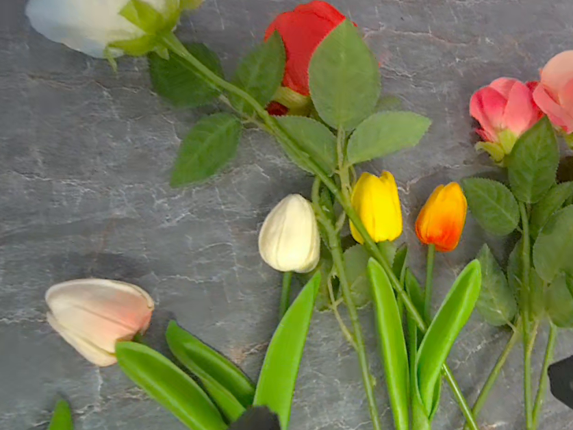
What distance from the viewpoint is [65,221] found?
12.28 inches

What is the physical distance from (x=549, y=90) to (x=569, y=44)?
0.12 metres

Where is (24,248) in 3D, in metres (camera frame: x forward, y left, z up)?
(0.307, 0.130, -0.014)

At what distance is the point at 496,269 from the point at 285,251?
15.3 centimetres

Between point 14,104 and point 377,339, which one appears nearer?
point 377,339

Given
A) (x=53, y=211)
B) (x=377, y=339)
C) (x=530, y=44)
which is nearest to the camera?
(x=377, y=339)

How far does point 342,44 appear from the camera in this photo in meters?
0.26

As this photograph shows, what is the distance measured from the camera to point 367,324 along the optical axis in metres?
0.31

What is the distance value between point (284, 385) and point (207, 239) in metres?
0.10

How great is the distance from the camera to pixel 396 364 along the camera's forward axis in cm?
28.5

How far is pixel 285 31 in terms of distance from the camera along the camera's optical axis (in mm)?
301

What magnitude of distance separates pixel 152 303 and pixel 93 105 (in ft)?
0.40

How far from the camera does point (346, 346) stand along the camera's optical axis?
1.016 ft

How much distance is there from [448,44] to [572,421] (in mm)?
298

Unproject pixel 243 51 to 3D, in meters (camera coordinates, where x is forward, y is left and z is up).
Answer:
(0.345, 0.027, 0.110)

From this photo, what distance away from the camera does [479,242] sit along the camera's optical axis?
33.0 cm

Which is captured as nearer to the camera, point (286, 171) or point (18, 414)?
point (18, 414)

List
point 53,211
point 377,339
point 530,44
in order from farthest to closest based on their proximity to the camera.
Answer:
point 530,44 → point 53,211 → point 377,339

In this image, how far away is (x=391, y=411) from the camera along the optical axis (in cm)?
30.1

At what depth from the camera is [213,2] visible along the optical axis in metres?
0.35

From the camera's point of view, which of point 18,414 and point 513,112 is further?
point 513,112

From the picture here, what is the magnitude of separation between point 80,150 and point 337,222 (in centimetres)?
15.3

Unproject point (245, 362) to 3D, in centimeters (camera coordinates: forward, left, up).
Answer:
(30.4, 1.9, -8.0)
